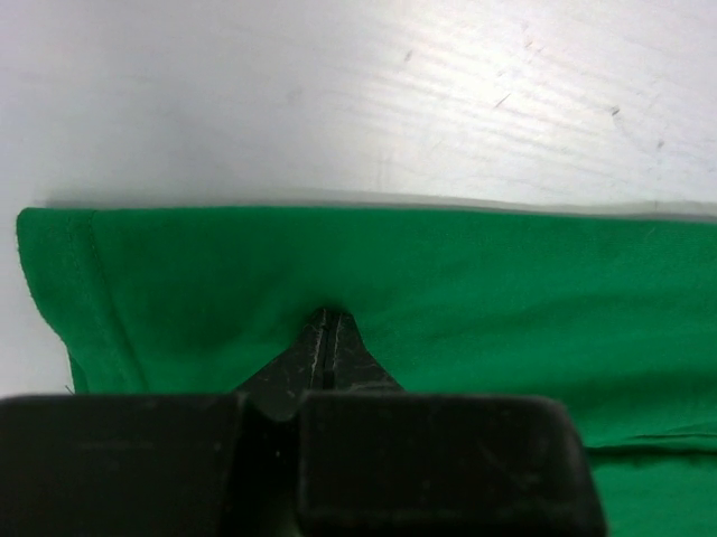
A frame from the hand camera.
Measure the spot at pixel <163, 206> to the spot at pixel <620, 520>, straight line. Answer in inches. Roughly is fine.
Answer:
9 inches
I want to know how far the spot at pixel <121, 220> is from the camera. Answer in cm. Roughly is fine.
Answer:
13 centimeters
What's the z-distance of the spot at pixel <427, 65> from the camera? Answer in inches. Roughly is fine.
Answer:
5 inches
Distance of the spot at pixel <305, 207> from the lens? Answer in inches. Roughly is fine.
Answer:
5 inches
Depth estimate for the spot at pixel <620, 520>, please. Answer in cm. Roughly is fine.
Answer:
21 centimeters
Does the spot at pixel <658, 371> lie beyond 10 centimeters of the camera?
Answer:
yes
